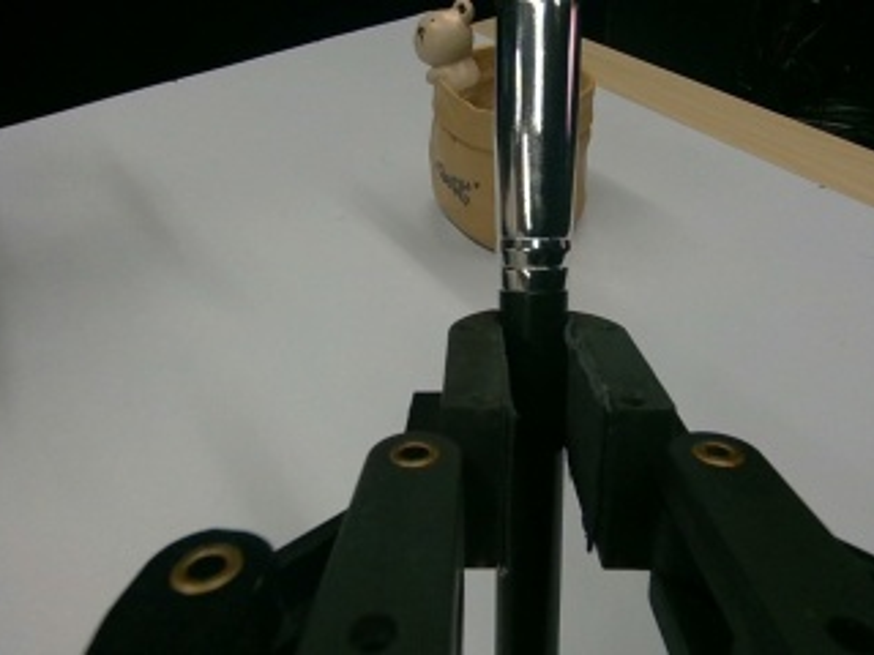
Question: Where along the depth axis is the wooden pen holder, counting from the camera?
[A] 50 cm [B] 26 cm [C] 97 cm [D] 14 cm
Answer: B

